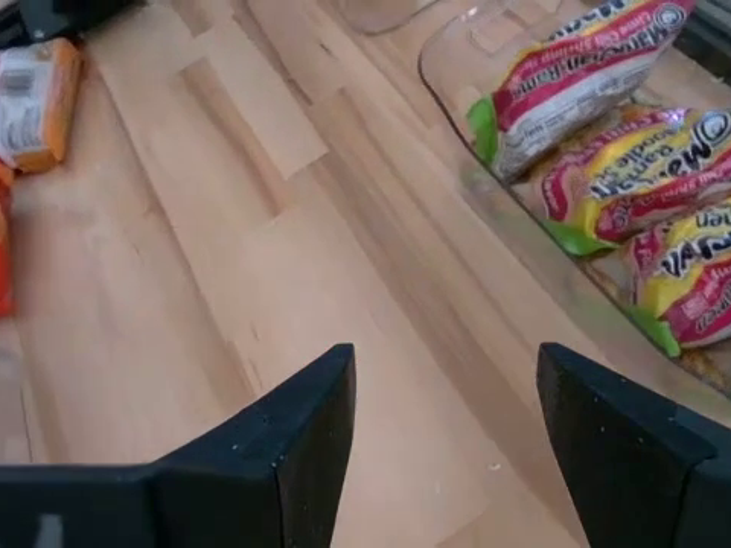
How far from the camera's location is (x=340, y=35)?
17.25 inches

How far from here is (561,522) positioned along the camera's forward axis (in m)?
0.249

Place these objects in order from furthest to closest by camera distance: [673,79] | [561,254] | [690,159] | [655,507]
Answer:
[673,79]
[561,254]
[690,159]
[655,507]

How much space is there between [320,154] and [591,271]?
9.08 inches

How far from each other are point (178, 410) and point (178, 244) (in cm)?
12.6

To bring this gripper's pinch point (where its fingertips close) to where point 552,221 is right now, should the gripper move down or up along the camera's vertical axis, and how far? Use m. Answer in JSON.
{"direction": "up", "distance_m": 0.048}

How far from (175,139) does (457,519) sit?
36.9cm

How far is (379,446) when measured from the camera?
289mm

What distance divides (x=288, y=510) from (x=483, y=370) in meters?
0.244

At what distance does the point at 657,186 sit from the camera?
0.220 m

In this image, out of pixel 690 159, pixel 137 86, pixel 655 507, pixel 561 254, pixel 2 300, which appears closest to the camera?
pixel 655 507

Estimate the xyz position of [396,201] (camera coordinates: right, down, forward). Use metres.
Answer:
(0.023, -0.052, 0.354)

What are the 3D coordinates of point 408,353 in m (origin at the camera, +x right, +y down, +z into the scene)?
(0.028, 0.050, 0.307)

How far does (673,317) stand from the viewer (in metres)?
0.188

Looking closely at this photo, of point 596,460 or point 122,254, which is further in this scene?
point 122,254

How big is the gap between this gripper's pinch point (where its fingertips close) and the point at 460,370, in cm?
19.5

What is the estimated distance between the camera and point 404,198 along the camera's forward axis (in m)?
0.353

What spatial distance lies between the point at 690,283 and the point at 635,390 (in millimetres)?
146

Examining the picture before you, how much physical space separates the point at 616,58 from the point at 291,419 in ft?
0.869

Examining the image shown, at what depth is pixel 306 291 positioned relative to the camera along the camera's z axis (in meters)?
0.343

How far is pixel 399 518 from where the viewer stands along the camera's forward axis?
271mm

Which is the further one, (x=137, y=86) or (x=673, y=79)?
(x=137, y=86)

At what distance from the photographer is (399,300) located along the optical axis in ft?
1.059

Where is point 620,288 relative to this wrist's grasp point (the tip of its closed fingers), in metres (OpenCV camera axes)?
(0.100, -0.013, 0.112)

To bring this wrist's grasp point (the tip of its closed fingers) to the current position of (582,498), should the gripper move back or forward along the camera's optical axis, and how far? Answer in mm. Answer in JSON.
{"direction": "back", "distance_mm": 25}

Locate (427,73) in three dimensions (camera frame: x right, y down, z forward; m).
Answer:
(0.051, -0.162, 0.396)

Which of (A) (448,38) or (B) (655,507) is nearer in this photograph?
(B) (655,507)
